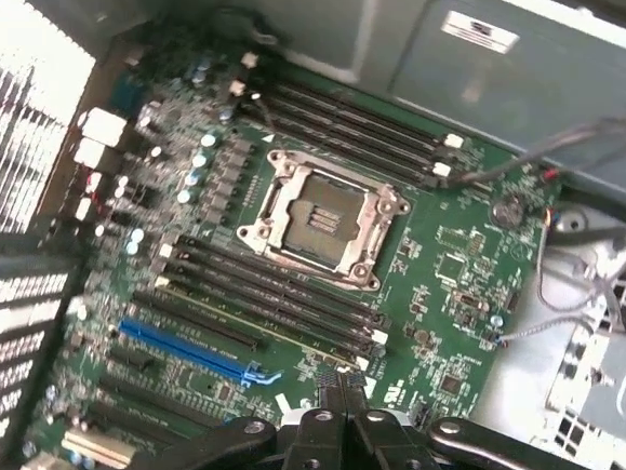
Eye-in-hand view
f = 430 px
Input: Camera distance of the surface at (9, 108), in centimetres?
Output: around 21.2 centimetres
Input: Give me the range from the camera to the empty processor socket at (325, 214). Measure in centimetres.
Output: around 29.0 centimetres
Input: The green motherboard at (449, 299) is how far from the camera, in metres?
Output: around 0.288 metres
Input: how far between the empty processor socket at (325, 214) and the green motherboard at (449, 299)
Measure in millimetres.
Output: around 102 millimetres
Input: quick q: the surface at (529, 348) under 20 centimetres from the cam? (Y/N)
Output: N
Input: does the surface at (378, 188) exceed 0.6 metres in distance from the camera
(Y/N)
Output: N
